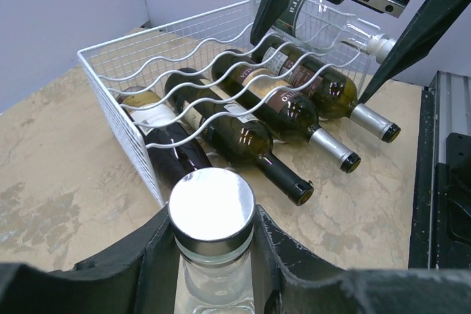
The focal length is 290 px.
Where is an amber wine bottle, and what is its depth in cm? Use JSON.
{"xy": [237, 135], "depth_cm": 37.9}
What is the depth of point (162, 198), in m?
0.35
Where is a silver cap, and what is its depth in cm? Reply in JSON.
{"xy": [211, 200], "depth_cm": 10.9}
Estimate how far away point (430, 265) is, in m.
0.33
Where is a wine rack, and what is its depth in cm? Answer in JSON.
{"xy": [187, 43], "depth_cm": 69.6}
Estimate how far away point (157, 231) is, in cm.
10.1
